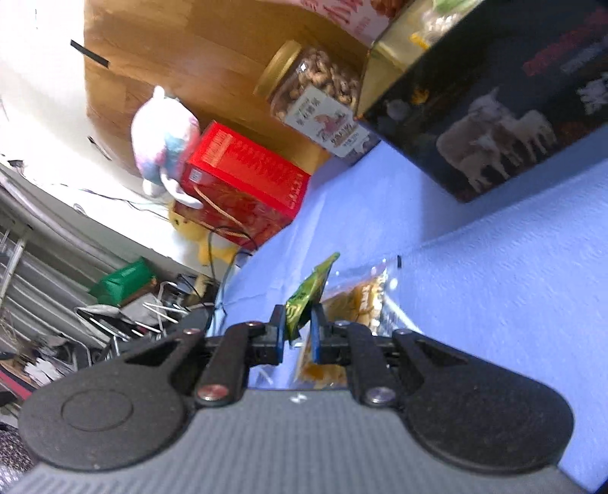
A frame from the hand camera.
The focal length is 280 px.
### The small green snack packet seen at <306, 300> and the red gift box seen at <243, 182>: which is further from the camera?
The red gift box.

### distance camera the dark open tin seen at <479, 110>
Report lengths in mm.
95 mm.

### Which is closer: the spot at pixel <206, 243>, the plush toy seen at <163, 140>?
The plush toy seen at <163, 140>.

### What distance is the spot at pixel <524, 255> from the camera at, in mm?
95 mm.

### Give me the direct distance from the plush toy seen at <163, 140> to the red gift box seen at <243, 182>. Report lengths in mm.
145 mm.

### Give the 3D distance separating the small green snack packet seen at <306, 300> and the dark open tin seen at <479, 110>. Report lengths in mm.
121 mm.

